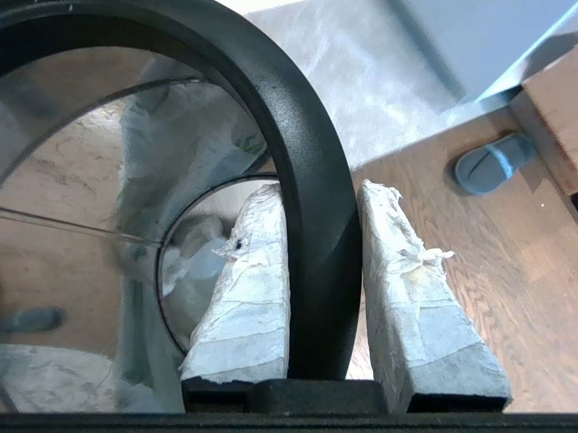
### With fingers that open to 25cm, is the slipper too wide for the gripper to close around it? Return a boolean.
False

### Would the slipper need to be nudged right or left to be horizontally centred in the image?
Left

